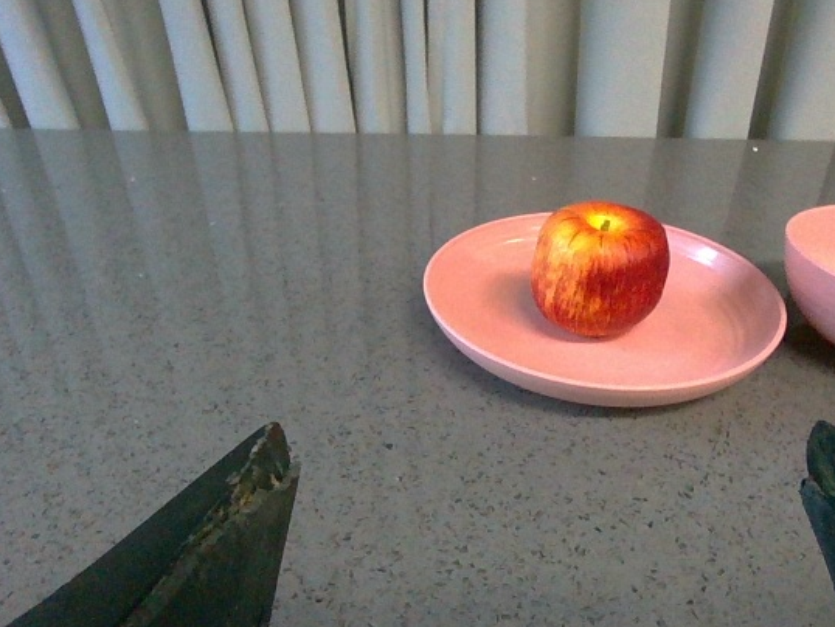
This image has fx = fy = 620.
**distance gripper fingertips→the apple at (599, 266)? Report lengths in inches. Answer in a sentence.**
The apple at (599, 266) is 8.0 inches away.

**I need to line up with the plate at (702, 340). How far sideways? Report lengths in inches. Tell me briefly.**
Maybe 4.3 inches right.

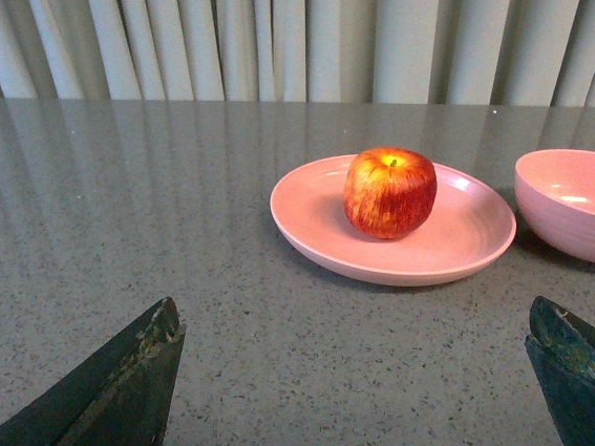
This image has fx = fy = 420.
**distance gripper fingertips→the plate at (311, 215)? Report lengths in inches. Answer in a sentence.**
The plate at (311, 215) is 10.1 inches away.

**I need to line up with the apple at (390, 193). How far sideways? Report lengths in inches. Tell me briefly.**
Maybe 1.9 inches right.

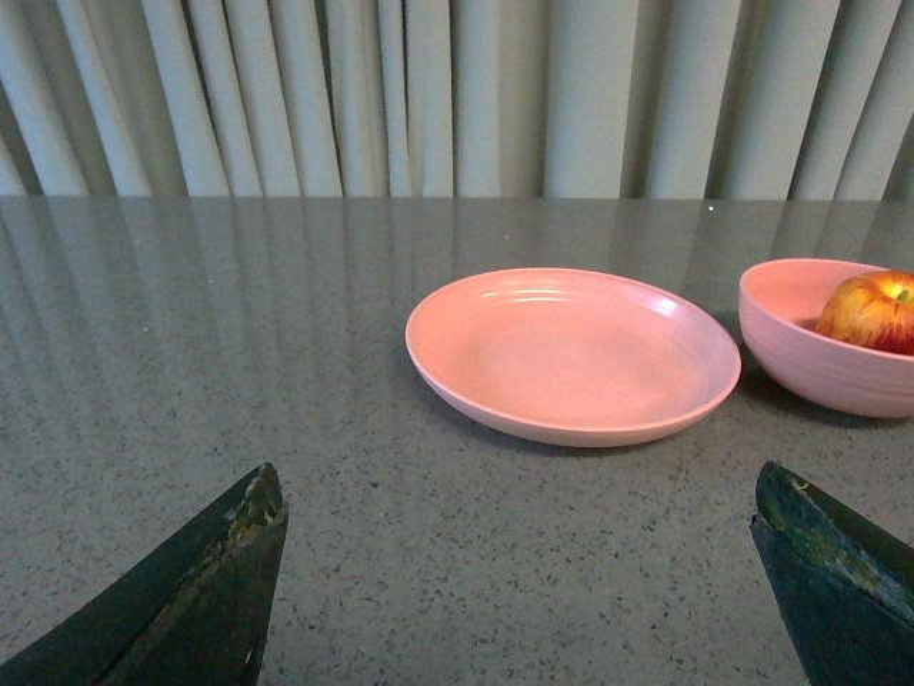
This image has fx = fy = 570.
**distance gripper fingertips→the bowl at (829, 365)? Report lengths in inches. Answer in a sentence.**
The bowl at (829, 365) is 9.8 inches away.

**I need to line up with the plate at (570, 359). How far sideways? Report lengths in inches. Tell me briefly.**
Maybe 2.5 inches right.

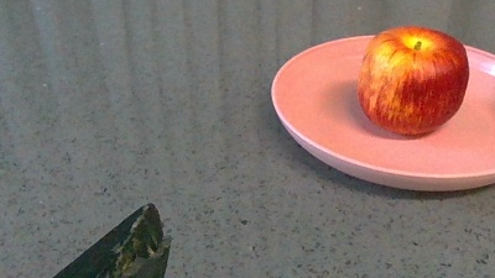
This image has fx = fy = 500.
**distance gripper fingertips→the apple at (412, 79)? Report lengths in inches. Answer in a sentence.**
The apple at (412, 79) is 7.9 inches away.

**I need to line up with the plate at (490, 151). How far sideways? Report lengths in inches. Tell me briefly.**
Maybe 4.1 inches right.

